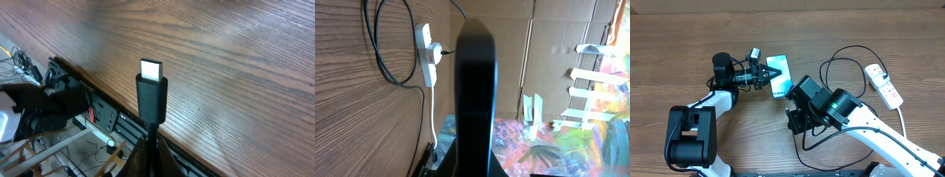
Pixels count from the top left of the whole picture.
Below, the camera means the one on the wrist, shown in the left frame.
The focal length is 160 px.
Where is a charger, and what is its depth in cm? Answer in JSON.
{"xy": [151, 100], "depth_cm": 8.0}
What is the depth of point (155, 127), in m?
0.086
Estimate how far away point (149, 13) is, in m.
0.265
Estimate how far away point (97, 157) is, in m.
1.821
